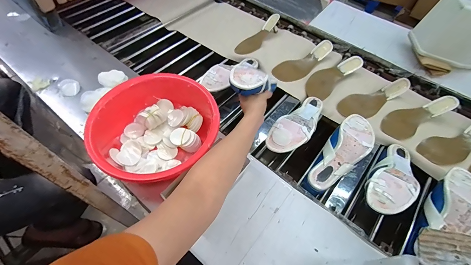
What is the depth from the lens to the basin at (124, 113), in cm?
55.2
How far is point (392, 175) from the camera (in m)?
0.544
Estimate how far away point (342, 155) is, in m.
0.580
